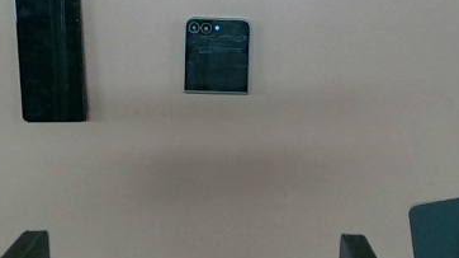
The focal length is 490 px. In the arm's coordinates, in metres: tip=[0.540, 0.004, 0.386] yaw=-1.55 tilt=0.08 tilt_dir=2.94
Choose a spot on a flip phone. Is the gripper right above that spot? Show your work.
Flip phone: at (217, 55)
Spot straight below the gripper: (224, 57)
Offset right in the picture ≈ -0.007 m
Offset up in the picture ≈ 0.003 m
Picture right, in the arm's axes = (cos(yaw), sin(yaw)) = (cos(-1.55), sin(-1.55)) = (0.021, -1.000)
Picture up, in the arm's axes = (-sin(yaw), cos(yaw)) = (1.000, 0.021)
Move = offset right * picture right + offset up * picture up = -0.007 * (0.021, -1.000) + 0.003 * (1.000, 0.021) = (0.003, 0.007) m
Goal = tip + move = (0.540, 0.004) + (0.003, 0.007) = (0.543, 0.011) m
Distance to move = sqrt(0.003^2 + 0.007^2) = 0.008 m
Lined up (within 0.02 m)? 0.008 < 0.02, so yes
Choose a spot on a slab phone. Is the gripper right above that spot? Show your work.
Slab phone: at (52, 52)
Spot straight below the gripper: (224, 57)
Offset right in the picture ≈ -0.191 m
Offset up in the picture ≈ 0.010 m
Picture right, in the arm's axes = (cos(yaw), sin(yaw)) = (cos(-1.55), sin(-1.55)) = (0.021, -1.000)
Picture up, in the arm's axes = (-sin(yaw), cos(yaw)) = (1.000, 0.021)
Move = offset right * picture right + offset up * picture up = -0.191 * (0.021, -1.000) + 0.010 * (1.000, 0.021) = (0.006, 0.191) m
Goal = tip + move = (0.540, 0.004) + (0.006, 0.191) = (0.546, 0.195) m
Distance to move = sqrt(0.006^2 + 0.191^2) = 0.191 m
Lined up (within 0.02 m)? 0.191 >= 0.02, so no
